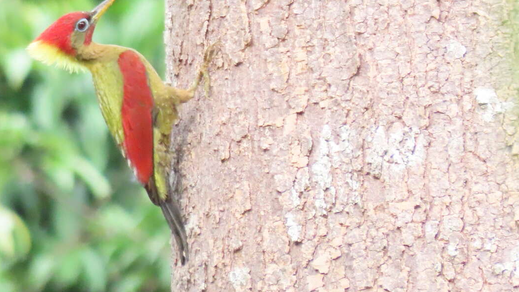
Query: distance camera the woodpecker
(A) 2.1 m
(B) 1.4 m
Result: B
